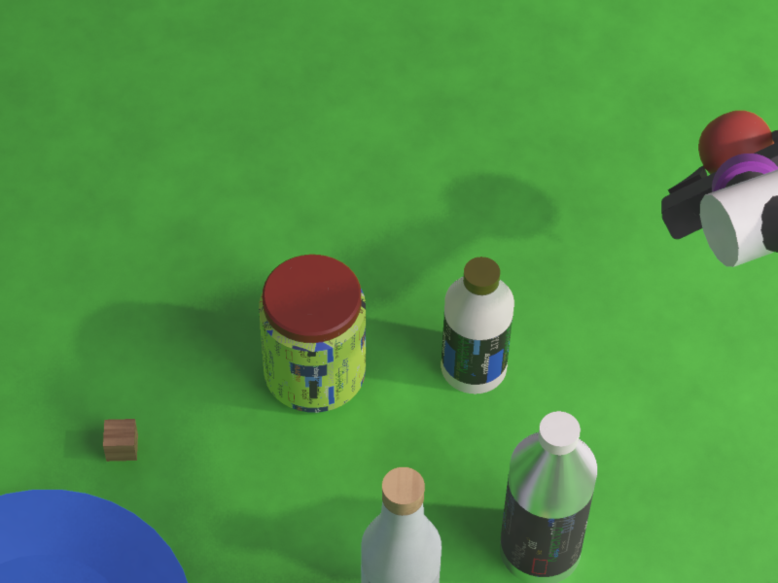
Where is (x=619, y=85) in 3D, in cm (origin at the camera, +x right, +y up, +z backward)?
(22.5, 20.0, -189.7)

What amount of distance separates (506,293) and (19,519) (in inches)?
17.43

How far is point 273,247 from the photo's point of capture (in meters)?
1.78

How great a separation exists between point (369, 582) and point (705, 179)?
1.343 feet

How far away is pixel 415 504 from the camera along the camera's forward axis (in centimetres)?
138.0

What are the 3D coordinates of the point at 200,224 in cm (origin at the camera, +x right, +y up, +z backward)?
(-17.3, 6.1, -179.7)

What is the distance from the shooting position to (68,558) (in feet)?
5.24

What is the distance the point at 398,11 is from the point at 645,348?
1.494 ft

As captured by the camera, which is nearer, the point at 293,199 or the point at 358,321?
the point at 358,321

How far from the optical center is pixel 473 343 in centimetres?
163.1

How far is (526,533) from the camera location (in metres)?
1.53

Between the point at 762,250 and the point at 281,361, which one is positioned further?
the point at 281,361

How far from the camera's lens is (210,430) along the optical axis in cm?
167.2

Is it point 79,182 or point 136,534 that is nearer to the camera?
point 136,534

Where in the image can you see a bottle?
(401, 534)

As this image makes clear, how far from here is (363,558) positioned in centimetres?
145.4

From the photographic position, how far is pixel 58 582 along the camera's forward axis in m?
1.58

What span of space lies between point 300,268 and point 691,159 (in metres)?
0.44
